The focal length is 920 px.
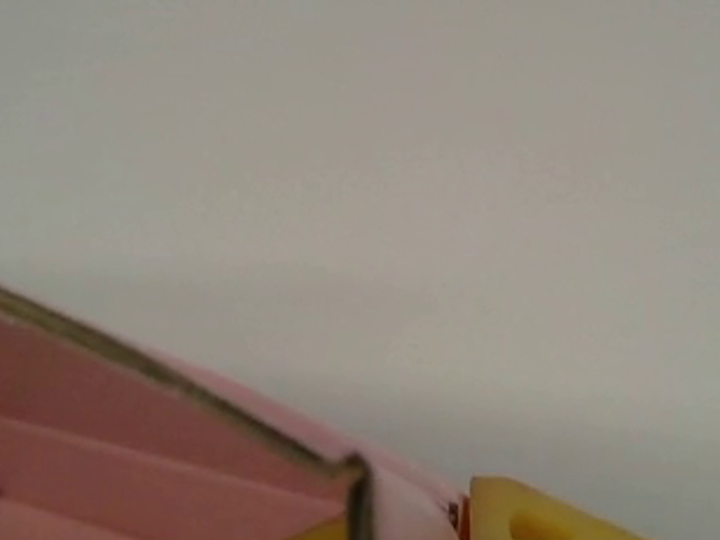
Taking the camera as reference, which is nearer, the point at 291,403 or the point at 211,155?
the point at 291,403

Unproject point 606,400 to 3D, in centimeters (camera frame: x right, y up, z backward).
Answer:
(6.4, -3.4, -23.7)

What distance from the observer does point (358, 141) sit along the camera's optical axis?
1.150 ft

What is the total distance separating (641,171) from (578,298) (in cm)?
6.7

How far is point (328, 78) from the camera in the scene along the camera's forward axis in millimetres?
391

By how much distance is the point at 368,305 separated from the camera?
281mm

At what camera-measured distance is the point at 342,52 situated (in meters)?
0.408

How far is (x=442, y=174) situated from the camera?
0.325 metres

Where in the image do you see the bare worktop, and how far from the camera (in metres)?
[627,139], 0.323 metres

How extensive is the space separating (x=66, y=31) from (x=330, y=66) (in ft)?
0.523

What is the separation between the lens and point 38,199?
35.7 centimetres

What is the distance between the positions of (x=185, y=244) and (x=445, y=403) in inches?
4.64

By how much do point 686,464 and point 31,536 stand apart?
157 mm

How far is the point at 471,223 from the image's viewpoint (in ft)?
0.990

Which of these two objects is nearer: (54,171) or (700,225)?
(700,225)

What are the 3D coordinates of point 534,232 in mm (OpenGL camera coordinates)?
(57, 12, -293)

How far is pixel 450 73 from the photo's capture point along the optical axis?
0.378 meters

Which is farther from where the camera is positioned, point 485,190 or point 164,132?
point 164,132
